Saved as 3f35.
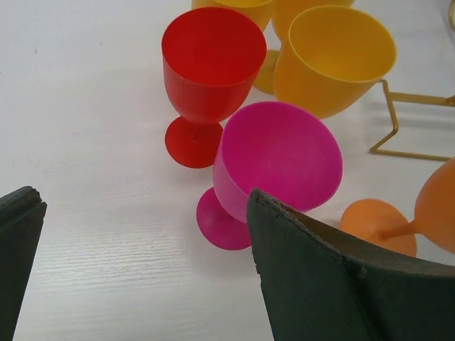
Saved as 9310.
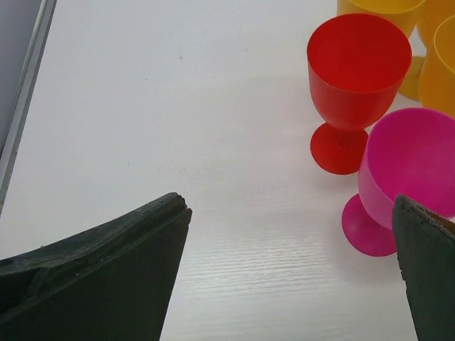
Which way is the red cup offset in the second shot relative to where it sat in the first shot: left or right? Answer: right
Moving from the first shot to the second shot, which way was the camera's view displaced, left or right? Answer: left
